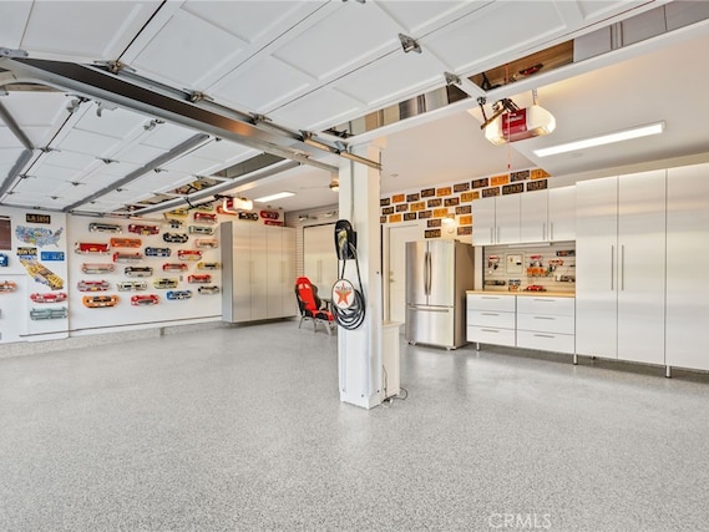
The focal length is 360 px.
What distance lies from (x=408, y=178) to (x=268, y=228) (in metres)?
3.84

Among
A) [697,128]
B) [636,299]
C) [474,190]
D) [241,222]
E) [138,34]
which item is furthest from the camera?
[241,222]

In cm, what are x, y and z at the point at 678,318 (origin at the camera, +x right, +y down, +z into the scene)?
(371, 60, 404)

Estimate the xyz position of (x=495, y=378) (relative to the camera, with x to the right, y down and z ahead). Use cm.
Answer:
(165, 131, 416)

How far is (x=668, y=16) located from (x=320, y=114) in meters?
1.85

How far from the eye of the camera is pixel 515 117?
2.84m

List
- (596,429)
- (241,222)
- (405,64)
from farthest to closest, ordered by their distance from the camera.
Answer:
(241,222) → (596,429) → (405,64)

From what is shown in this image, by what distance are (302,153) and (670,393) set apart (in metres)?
4.39

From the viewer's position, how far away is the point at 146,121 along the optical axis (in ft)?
8.38

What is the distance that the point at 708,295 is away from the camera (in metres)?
3.87

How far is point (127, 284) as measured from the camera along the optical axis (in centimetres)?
677

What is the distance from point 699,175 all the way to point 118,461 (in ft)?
20.0

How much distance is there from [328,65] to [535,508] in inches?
101

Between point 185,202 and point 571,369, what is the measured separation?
5.96m

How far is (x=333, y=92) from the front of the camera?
213cm

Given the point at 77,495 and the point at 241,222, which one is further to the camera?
the point at 241,222

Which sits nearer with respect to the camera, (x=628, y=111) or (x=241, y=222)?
(x=628, y=111)

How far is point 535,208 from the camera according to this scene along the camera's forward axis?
5173 mm

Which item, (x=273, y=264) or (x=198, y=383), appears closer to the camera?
(x=198, y=383)

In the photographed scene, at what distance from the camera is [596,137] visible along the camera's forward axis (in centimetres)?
385

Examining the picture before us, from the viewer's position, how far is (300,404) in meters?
3.39

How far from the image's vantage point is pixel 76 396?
12.1 ft

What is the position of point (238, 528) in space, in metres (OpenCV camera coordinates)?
(-0.57, 1.30, 1.77)
